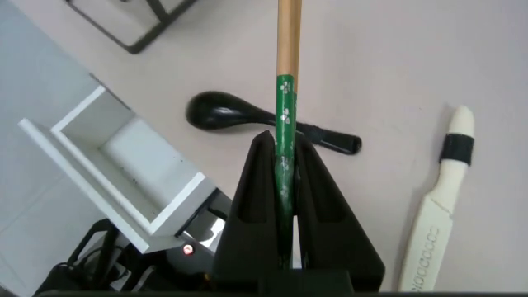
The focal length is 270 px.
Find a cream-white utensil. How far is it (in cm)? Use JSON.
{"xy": [436, 215], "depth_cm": 21.7}
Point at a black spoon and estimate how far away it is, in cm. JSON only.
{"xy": [239, 115], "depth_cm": 23.0}
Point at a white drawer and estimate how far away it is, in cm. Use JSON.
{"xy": [124, 165], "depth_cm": 66.9}
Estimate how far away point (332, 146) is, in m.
0.24
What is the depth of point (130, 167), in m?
0.67
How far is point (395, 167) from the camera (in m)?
0.24
